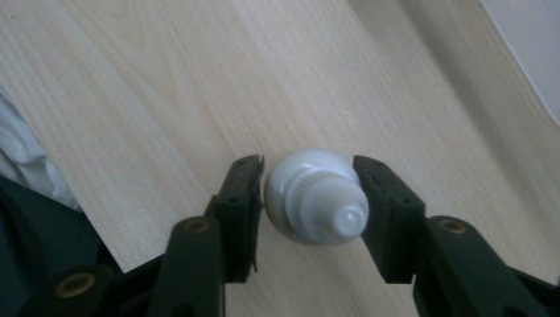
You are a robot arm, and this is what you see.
**Could you tell me how far apart the small white bottle at (316, 197) and the point at (46, 102) really are? A rough figure will do.**
0.13 metres

**From this vantage point, how far off is the small white bottle at (316, 197)? A rough figure will do.**
0.07 metres

**What's the distance between the point at (259, 54) and the point at (403, 46)? A rough figure will do.**
0.07 metres

**In terms of depth, which comes first from the camera: the point at (111, 171) or the point at (69, 215)?**
the point at (111, 171)

**is the point at (46, 102) closer than 0.3 metres to the camera**
yep

